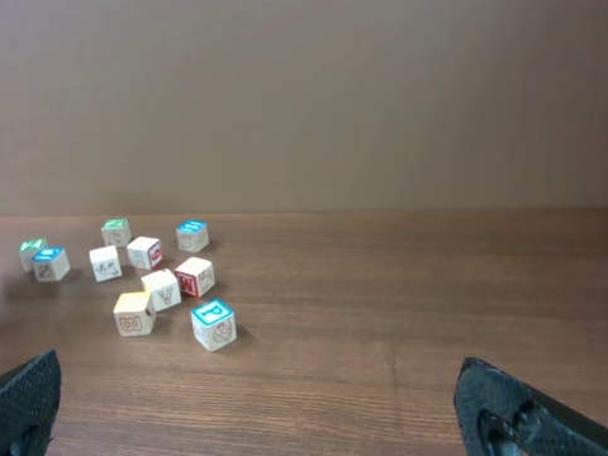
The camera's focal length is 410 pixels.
Q: So the gripper opens to 2 cm. Is the pale wooden cube at <133, 310> too wide for it?
A: Yes.
Q: From the pale wooden cube at <133, 310>, which vertical direction in the image leads to the top cube at <193, 232>? Say up or down.
A: up
